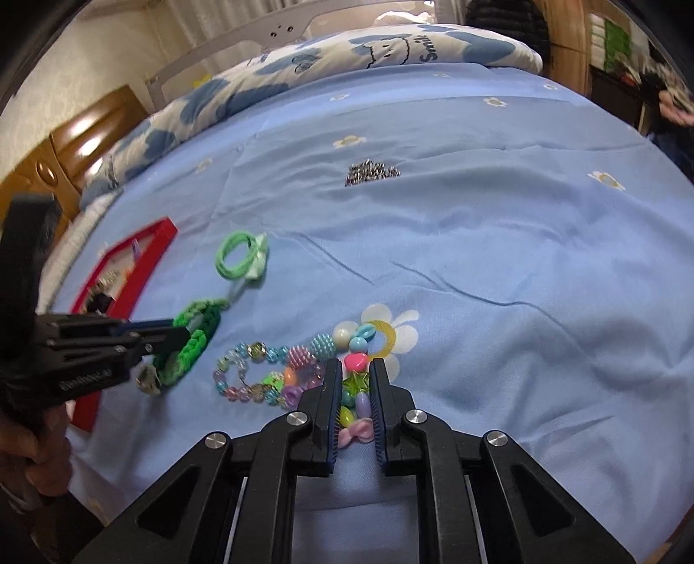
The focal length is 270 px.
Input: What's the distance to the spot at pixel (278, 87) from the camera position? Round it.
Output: It's 62 centimeters away.
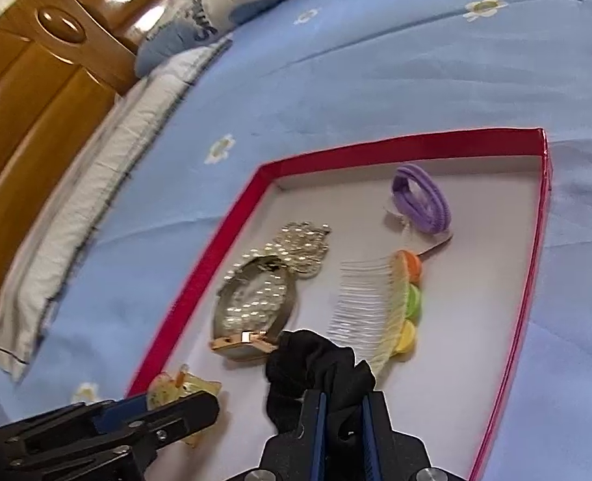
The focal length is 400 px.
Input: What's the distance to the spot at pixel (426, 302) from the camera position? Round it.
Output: It's 18 centimeters away.
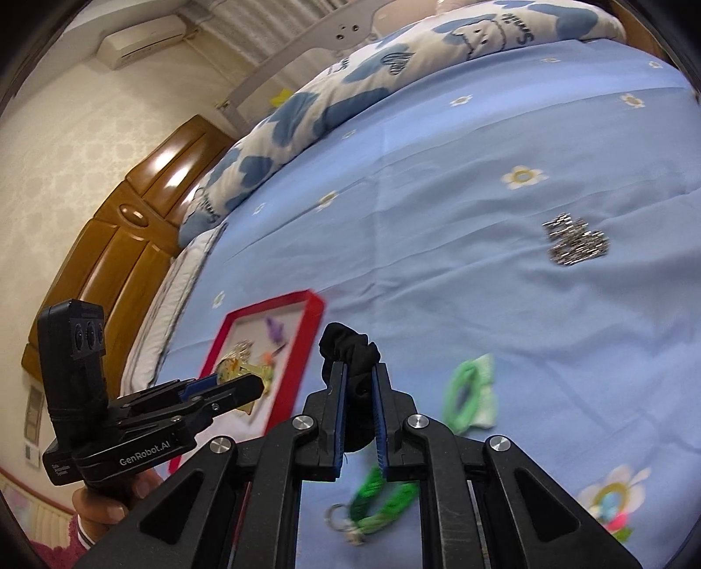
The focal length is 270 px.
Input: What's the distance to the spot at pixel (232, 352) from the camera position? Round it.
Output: It's 36 centimeters away.
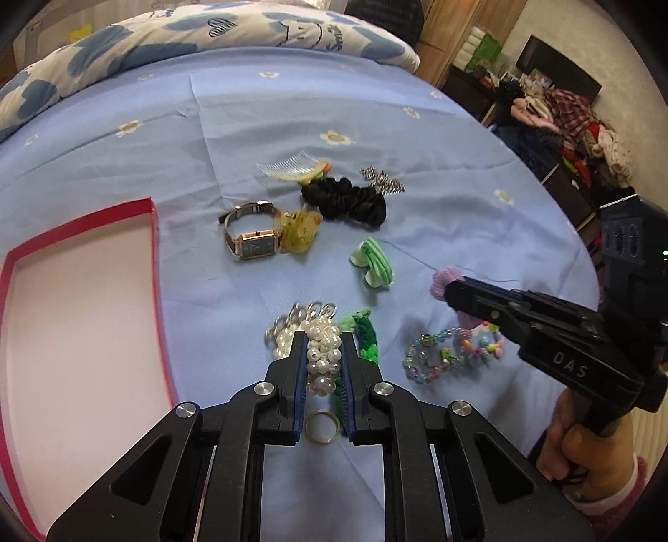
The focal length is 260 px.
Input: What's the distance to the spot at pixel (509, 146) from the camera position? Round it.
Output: It's 125 centimeters away.
